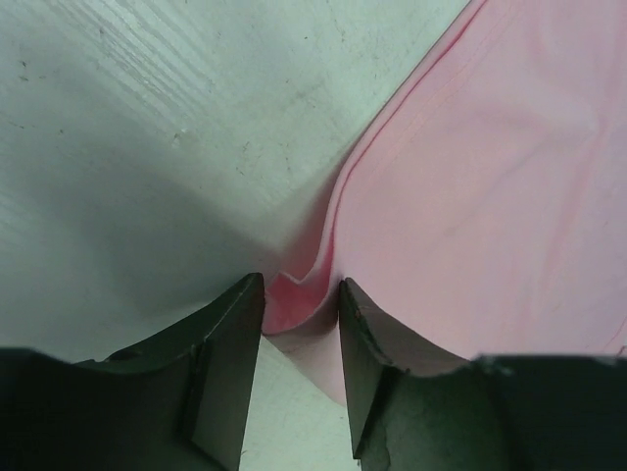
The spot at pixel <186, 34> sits 4.2 inches from the camera.
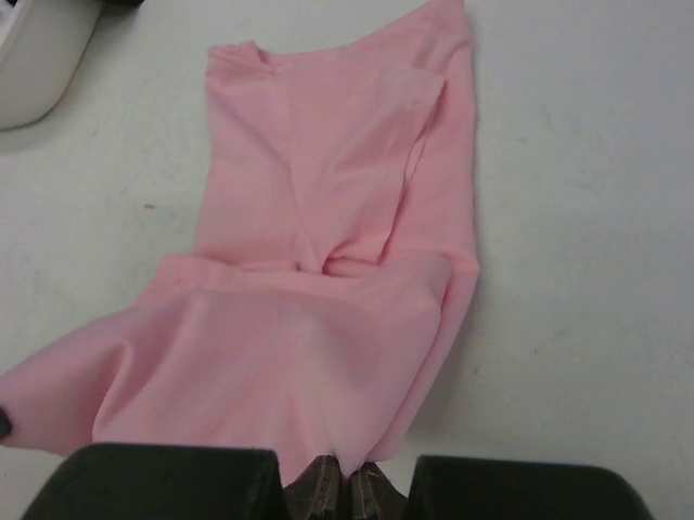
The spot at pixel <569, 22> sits 9.2 inches from the camera.
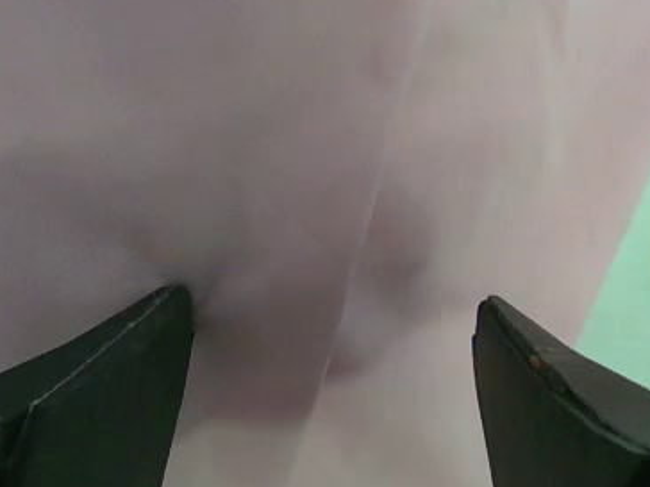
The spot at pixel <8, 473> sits 3.0 inches from the camera.
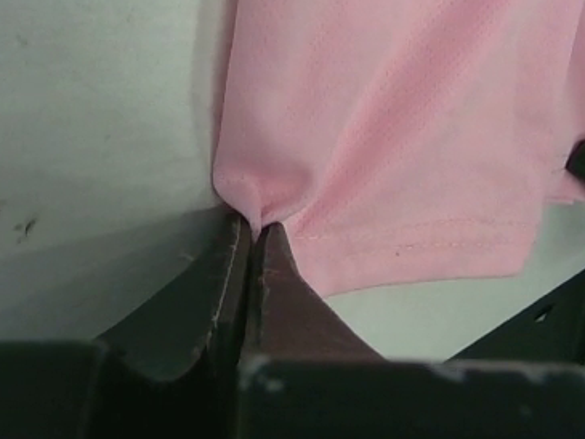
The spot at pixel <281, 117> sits 5.4 inches from the camera.
